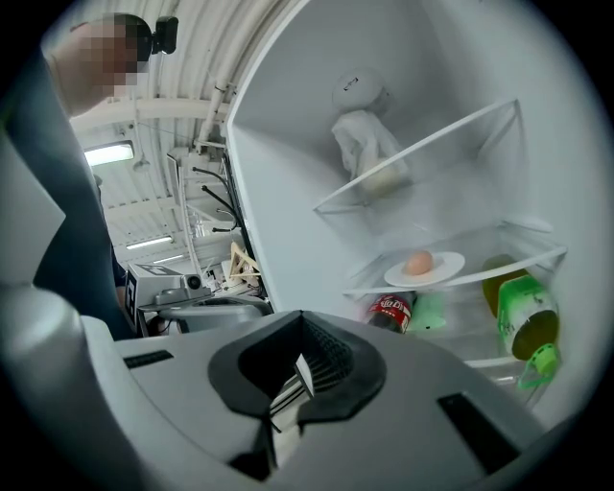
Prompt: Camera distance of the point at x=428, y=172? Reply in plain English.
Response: The point at x=428, y=172 has a depth from the camera of 33.0 cm.

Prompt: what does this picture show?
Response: A fisheye view from a gripper facing the inside of an open fridge with some food and bottles in it, with a person standing at the left.

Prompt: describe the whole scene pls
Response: A gray gripper with a black-rimmed opening is in front of an open white fridge holding a few items, including an egg on a white plate, a dark bottle with a red label and a large bottle with a green cap. On the left, a person with a blurred face and something strapped to their head leans in. Behind them is a workshop-like room with a white ceiling, pipes and strip lights.

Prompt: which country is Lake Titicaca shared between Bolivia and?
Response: Lake Titicaca is shared between Bolivia and Peru.

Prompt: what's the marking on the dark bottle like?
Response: It has a red label with white lettering on it.

